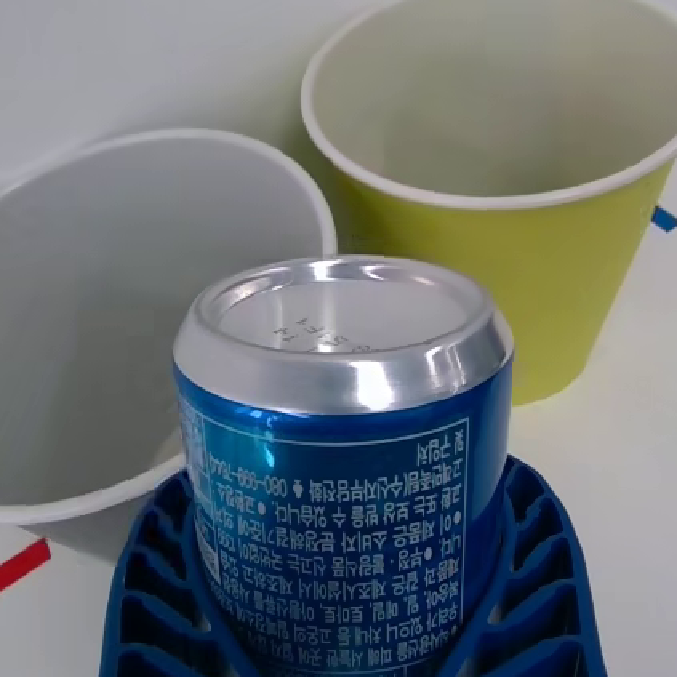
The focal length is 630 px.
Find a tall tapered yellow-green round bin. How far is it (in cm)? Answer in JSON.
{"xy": [527, 204], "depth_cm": 26.8}
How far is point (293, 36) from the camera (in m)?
0.371
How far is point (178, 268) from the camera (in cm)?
38.5
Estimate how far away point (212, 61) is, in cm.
35.5
